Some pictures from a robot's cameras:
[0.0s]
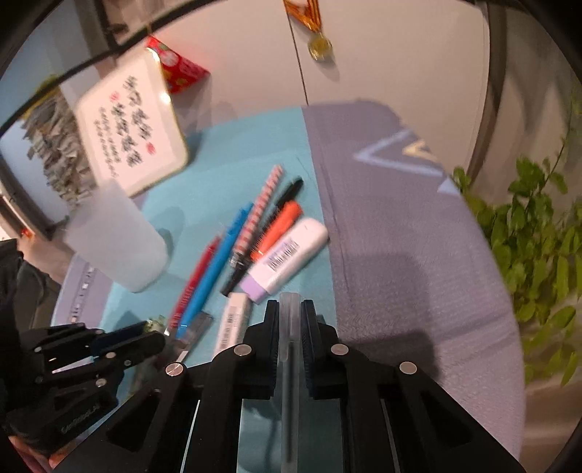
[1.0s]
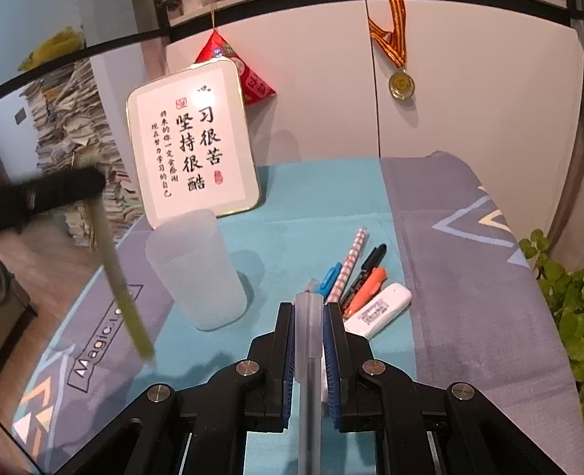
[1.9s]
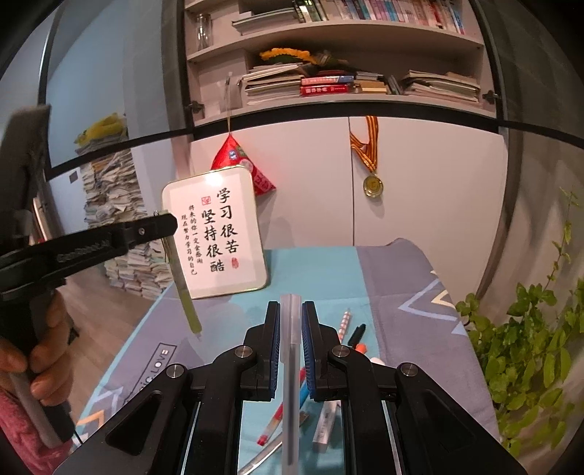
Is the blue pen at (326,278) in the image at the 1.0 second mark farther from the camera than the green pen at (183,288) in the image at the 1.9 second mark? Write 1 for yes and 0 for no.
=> 1
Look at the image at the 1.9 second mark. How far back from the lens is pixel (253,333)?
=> 9.2 cm.
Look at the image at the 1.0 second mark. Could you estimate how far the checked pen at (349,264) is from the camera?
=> 30.0 cm.
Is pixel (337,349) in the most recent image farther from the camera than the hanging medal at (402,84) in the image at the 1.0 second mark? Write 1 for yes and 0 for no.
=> 0
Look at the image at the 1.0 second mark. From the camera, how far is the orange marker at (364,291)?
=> 26.4 cm.
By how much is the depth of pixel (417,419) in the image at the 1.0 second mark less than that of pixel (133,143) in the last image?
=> 37.6 cm.
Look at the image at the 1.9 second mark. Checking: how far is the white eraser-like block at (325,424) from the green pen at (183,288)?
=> 20.1 cm.
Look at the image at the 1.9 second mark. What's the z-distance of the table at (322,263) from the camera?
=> 48.0 cm.
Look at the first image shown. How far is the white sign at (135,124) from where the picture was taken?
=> 25.7 cm.
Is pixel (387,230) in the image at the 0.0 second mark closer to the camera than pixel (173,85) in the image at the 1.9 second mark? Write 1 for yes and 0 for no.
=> 1
